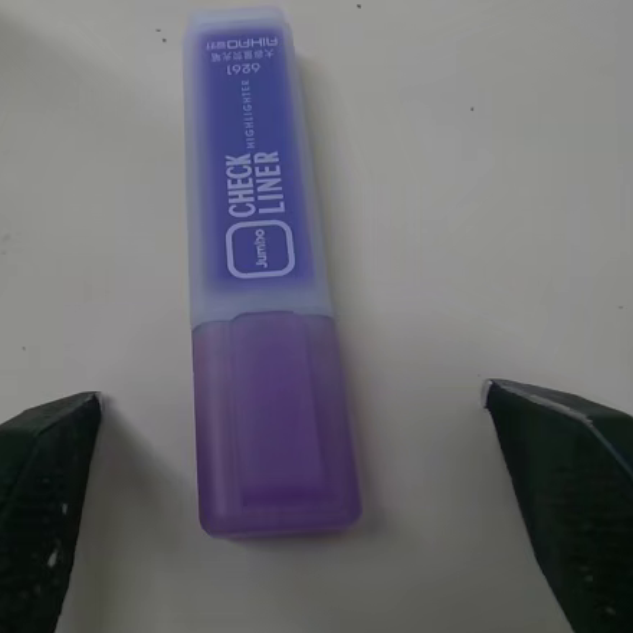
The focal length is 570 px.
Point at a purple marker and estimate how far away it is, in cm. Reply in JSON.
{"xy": [274, 439], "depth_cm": 8.4}
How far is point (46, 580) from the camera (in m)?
0.074
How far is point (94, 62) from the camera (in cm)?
13.9
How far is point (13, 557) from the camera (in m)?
0.066
